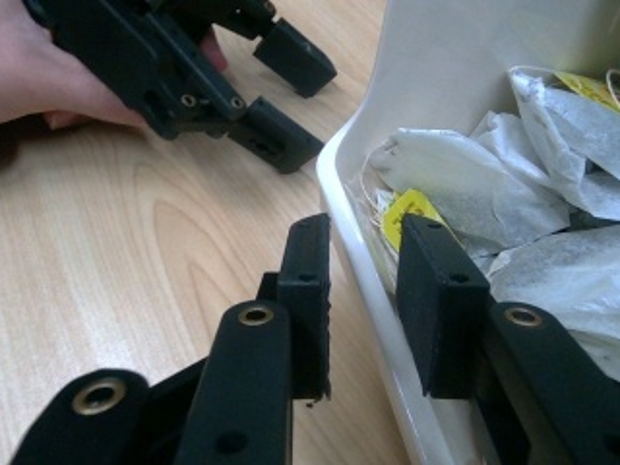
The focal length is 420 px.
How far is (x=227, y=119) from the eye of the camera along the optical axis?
0.169m

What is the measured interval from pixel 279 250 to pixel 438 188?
0.081 m

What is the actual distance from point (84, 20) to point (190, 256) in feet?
0.310

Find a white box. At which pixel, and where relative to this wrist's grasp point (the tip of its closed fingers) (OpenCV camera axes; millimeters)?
[417, 88], offset (20, -50, 14)

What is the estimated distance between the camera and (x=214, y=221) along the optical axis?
0.192 m

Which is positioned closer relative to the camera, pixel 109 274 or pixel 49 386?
pixel 49 386

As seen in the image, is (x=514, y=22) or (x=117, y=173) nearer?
(x=514, y=22)

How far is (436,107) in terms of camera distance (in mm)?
133

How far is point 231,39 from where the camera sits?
10.67 inches

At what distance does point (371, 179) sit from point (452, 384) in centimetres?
6.8

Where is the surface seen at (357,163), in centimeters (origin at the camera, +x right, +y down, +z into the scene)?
(1.4, -2.1, 12.6)

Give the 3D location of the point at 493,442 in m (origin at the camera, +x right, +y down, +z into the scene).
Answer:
(0.028, 0.033, 0.064)

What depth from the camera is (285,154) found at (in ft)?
0.629

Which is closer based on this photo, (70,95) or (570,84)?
(570,84)

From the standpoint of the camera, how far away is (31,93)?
0.557ft

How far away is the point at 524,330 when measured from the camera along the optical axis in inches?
2.56

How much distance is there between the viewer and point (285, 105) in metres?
0.236

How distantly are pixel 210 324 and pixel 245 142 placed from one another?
0.259ft
